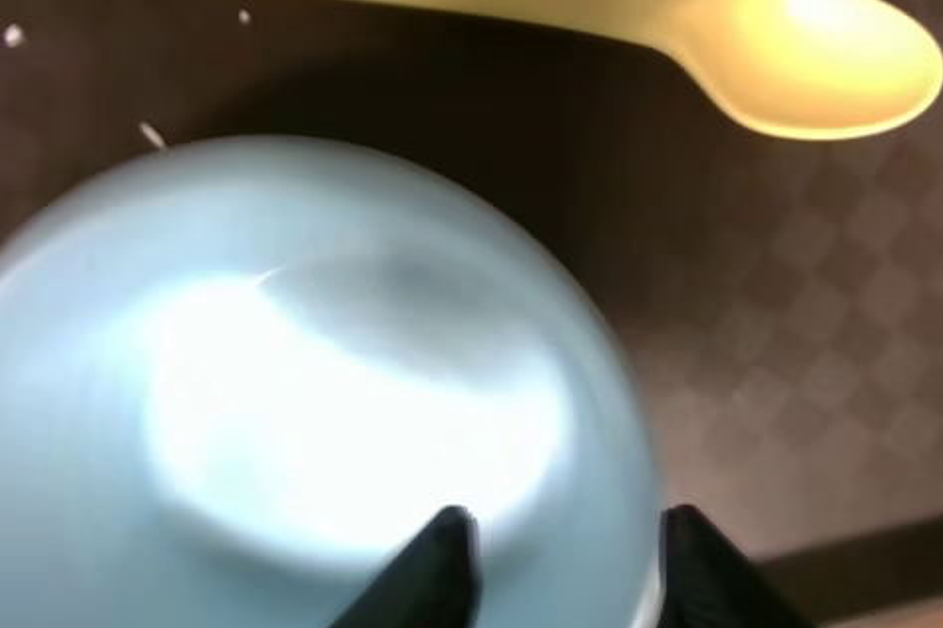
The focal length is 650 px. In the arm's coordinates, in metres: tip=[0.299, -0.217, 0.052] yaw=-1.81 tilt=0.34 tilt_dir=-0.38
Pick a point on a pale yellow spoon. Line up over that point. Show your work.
Pale yellow spoon: pixel (816, 62)
Spot straight below the gripper: (548, 454)
Offset right in the picture ≈ 0.056 m
Offset up in the picture ≈ 0.082 m
Picture right, in the arm's axes = (cos(yaw), sin(yaw)) = (cos(-1.81), sin(-1.81)) = (-0.237, -0.972)
Picture up, in the arm's axes = (-sin(yaw), cos(yaw)) = (0.972, -0.237)
Move = offset right · picture right + offset up · picture up = 0.056 · (-0.237, -0.972) + 0.082 · (0.972, -0.237) = (0.066, -0.074) m
Target = tip + move = (0.299, -0.217) + (0.066, -0.074) = (0.365, -0.291) m
Distance to move = √(0.066² + (-0.074)²) = 0.099 m
Lined up before moving (within 0.02 m)? 0.099 ≥ 0.02, so no
